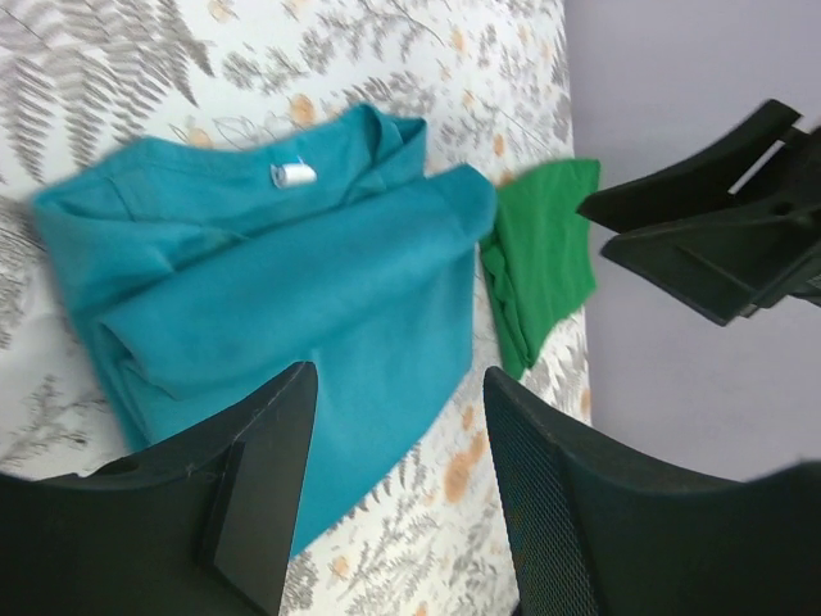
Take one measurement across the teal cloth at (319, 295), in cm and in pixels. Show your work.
True span ≈ 23.8 cm
Edges: (111, 399), (494, 208)
Span in pixels = √((494 - 111)² + (399 - 208)²) = 428 px
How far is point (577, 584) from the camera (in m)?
0.07
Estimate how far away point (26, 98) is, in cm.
19.0
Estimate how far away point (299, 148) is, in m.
0.29
